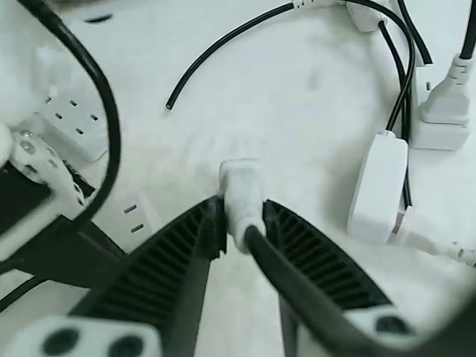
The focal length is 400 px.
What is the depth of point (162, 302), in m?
0.08
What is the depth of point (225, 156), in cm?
24.9
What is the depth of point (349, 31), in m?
0.28
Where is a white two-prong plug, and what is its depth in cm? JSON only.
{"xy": [238, 177], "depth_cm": 13.8}
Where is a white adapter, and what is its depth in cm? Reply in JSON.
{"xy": [378, 185], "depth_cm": 19.8}
